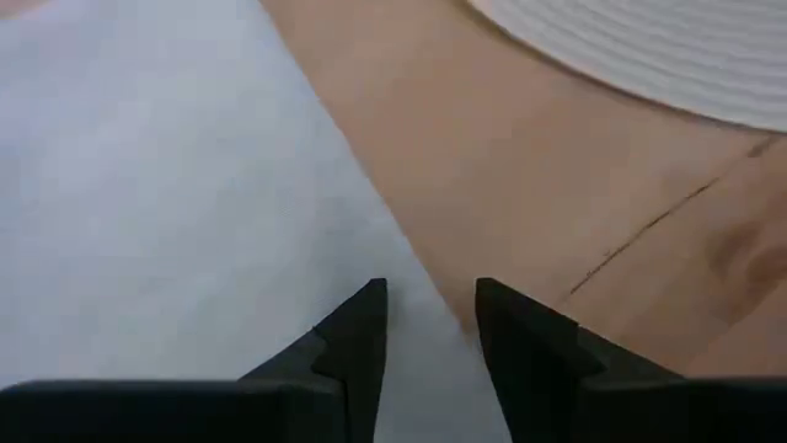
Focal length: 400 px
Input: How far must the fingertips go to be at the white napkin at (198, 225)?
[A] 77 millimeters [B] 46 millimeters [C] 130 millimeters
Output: A
